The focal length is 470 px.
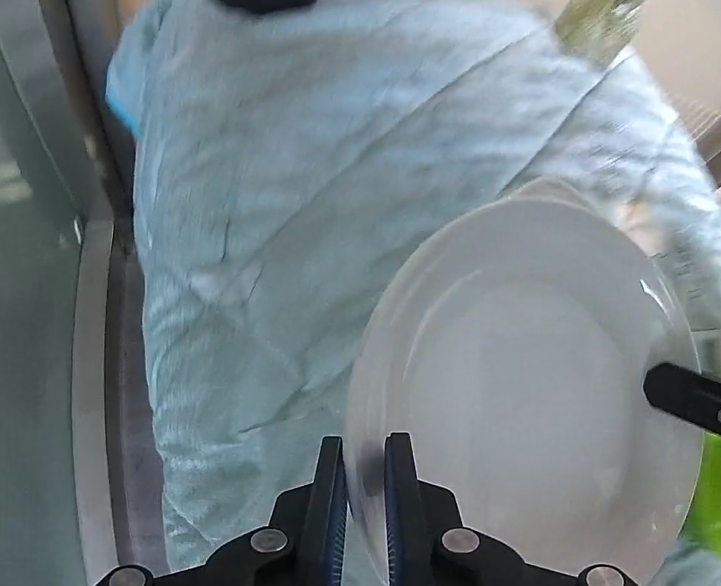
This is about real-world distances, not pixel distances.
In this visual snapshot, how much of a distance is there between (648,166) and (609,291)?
37.0 centimetres

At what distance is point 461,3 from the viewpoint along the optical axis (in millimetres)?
460

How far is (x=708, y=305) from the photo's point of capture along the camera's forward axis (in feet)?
1.203

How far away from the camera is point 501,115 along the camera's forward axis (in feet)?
1.285

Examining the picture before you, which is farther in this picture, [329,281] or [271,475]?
[329,281]

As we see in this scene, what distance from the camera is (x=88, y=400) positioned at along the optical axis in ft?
2.084

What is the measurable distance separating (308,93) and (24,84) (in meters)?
0.334

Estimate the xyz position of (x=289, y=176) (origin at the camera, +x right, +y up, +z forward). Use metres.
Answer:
(-0.049, 0.081, 0.316)

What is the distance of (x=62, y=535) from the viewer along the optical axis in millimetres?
542

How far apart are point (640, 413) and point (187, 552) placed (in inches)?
9.27

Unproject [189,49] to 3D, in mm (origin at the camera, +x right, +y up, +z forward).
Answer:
(-151, 217, 357)

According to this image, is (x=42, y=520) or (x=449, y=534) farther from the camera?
(x=42, y=520)

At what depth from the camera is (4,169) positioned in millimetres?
452

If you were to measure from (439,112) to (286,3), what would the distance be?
0.178m

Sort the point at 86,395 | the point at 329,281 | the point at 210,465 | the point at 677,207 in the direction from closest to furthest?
the point at 210,465, the point at 329,281, the point at 677,207, the point at 86,395

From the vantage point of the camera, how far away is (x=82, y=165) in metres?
0.556

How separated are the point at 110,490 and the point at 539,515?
0.668m

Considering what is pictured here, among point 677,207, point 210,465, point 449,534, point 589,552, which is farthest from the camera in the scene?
point 677,207

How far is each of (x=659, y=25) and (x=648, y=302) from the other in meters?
0.763

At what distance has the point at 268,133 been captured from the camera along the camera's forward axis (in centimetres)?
32.7

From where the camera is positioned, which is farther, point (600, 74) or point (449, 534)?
point (600, 74)

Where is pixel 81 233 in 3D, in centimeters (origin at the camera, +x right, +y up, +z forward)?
(-48.7, 11.2, 71.4)

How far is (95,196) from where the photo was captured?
65.3 cm
